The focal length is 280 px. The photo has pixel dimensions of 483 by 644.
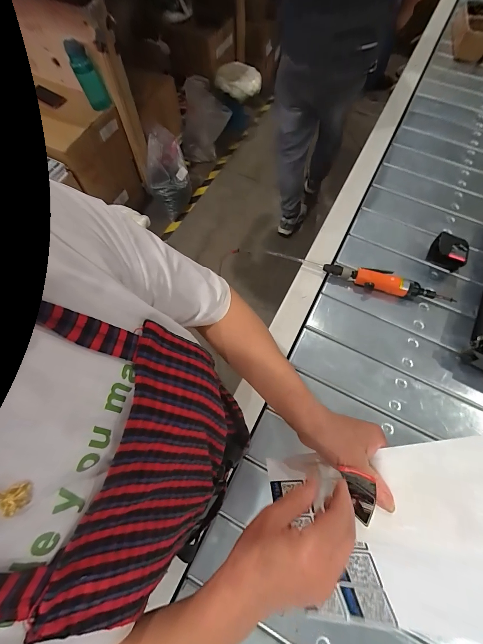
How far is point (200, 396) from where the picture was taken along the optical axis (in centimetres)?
24.9

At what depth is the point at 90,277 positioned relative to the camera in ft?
0.629

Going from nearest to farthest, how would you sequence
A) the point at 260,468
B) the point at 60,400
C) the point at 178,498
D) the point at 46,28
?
the point at 60,400 → the point at 178,498 → the point at 260,468 → the point at 46,28

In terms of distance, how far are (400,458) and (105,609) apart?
0.266m

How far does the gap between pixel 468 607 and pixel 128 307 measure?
392 millimetres

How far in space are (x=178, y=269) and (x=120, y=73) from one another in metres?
1.376

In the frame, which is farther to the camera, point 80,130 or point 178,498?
point 80,130

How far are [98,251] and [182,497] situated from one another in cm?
22.0

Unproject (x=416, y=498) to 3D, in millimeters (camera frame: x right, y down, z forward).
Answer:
(166, 168, 271)

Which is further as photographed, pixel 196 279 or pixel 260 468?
pixel 260 468

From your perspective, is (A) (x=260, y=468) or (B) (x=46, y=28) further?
(B) (x=46, y=28)

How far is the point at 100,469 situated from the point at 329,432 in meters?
0.210

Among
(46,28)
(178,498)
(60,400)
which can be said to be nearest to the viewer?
(60,400)

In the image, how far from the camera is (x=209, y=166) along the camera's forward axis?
191.5 cm

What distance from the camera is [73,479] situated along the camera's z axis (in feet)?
0.573

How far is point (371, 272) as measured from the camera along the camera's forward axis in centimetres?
66.4

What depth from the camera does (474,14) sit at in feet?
3.805

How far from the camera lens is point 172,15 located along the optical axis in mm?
1770

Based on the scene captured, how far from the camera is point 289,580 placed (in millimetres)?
203

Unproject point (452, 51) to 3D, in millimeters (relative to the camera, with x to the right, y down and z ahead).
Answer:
(886, -1136, 1195)

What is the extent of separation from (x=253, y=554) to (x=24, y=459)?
173 millimetres

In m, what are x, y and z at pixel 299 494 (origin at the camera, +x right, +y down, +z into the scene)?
(0.051, 0.151, 0.249)

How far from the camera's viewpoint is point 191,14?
1.768 m
